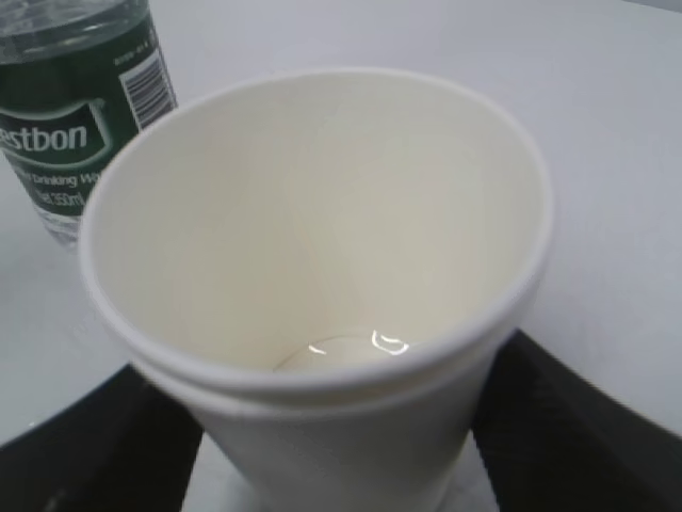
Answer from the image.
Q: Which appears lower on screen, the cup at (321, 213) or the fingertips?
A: the fingertips
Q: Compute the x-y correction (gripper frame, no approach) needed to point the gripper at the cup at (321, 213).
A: left 0.1 in / up 1.1 in
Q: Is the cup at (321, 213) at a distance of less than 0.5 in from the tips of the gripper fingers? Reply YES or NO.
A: NO
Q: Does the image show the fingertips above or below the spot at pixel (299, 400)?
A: above
